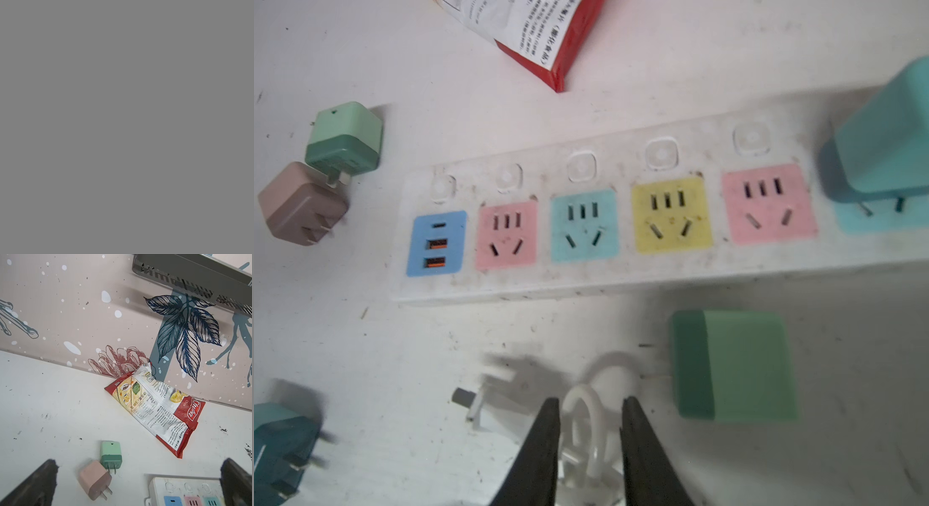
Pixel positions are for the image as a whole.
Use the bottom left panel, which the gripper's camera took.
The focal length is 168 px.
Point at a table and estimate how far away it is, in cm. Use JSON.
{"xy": [3, 419], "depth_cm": 35.6}
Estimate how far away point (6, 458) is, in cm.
29.8
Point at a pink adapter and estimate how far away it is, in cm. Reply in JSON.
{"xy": [94, 479], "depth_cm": 29.1}
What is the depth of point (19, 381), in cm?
45.5
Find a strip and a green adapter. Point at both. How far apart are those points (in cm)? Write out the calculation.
Strip: pixel (160, 486), depth ≈ 31.5 cm
Green adapter: pixel (111, 454), depth ≈ 34.0 cm
Offset in the image plane ≈ 10.6 cm
Depth offset = 34.0 − 31.5 = 2.5 cm
Total distance = √(offset in the image plane² + depth offset²) = √(10.6² + 2.5²) = 10.9 cm
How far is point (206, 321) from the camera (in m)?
0.593
